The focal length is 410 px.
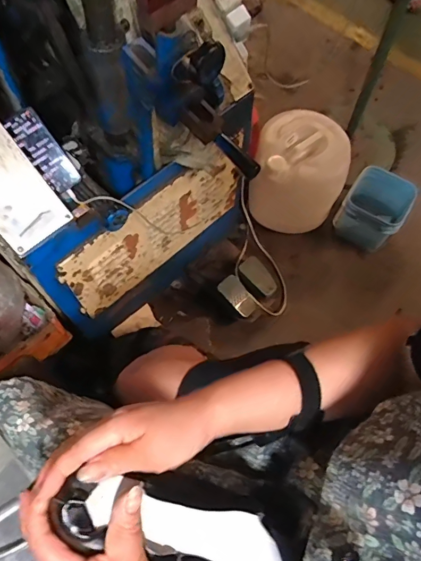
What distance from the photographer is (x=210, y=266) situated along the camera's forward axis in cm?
146.0

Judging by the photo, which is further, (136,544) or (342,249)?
(342,249)

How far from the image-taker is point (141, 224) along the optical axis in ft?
3.23

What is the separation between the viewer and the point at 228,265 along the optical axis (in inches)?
58.99

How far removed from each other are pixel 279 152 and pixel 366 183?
38.9 cm

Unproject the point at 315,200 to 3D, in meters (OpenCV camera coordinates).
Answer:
(0.359, -0.272, 1.427)

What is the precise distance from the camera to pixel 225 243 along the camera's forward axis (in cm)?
149.5

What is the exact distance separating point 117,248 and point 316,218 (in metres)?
0.81

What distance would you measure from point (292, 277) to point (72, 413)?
48.88 inches

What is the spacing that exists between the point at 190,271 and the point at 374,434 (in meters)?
1.13

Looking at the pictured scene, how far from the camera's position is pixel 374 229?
1481 mm

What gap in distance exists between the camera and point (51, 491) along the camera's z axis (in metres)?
0.31

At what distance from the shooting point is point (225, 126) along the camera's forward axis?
40.79 inches

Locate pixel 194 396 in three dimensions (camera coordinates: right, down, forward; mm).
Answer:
(-14, 103, 356)

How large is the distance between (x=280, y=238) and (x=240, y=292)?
1.117 feet

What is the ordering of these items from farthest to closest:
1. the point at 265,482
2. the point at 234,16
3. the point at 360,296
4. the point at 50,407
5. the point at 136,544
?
1. the point at 360,296
2. the point at 234,16
3. the point at 50,407
4. the point at 265,482
5. the point at 136,544

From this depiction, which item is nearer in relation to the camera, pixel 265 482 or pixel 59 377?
pixel 265 482

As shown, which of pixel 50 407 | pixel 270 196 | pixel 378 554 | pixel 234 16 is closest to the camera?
pixel 378 554

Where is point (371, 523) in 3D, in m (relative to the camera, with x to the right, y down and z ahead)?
(0.110, 0.166, 0.268)

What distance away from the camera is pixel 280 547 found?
0.37 metres

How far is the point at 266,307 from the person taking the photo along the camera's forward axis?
139.2cm

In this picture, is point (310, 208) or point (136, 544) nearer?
point (136, 544)

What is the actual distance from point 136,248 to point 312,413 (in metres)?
0.76
